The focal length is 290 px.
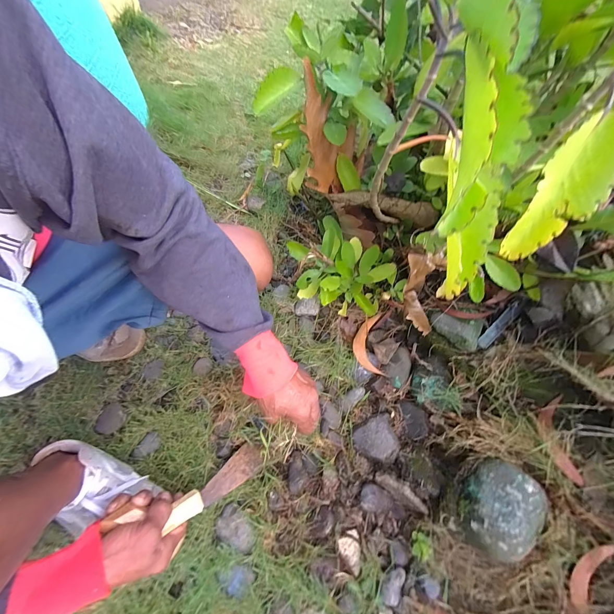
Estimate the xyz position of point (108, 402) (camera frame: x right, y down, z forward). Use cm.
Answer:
(-36.5, 17.6, 53.3)

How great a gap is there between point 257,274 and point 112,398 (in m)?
0.38

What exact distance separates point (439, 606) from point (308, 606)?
0.587 ft

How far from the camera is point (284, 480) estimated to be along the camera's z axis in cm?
49.5

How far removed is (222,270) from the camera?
354 millimetres

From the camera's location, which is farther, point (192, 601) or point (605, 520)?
point (192, 601)

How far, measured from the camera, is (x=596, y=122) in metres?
0.22

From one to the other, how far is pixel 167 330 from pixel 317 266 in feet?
1.11

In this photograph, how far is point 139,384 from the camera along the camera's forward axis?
1.815 ft

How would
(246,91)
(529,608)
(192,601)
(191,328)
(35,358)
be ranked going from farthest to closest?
(246,91)
(191,328)
(192,601)
(529,608)
(35,358)

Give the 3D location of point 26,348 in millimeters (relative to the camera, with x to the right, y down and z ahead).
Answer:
(-137, 20, 141)

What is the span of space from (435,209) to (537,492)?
1.397 ft

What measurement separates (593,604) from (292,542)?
0.38 meters

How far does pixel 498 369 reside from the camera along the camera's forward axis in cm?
47.1

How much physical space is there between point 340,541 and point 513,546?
234 mm

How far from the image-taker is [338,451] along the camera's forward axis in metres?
0.50

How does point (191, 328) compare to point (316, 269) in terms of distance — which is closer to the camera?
point (316, 269)

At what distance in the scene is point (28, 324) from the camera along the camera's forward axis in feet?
0.47

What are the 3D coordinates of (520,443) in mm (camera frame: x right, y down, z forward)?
(296, 188, 400)

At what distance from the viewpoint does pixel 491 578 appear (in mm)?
369

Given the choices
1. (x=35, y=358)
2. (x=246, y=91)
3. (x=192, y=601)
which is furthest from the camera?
(x=246, y=91)

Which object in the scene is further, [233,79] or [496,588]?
[233,79]

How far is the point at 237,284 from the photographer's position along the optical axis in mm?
367
